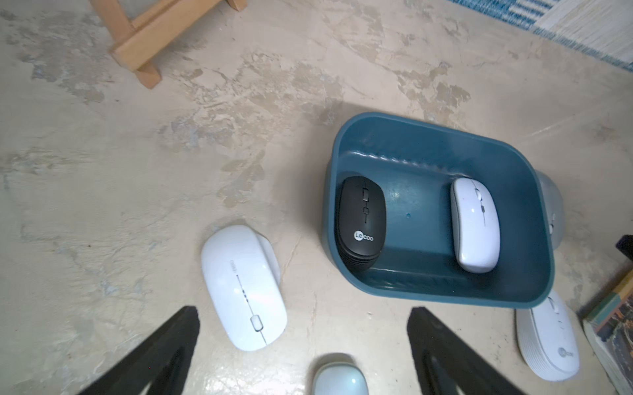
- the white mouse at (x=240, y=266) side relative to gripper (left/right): left
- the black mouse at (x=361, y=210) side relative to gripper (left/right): right
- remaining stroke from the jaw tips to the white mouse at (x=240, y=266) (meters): 0.086
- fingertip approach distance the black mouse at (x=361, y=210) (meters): 0.138
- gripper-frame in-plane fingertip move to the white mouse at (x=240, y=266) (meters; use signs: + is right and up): (-0.058, -0.057)
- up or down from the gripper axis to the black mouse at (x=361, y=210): down
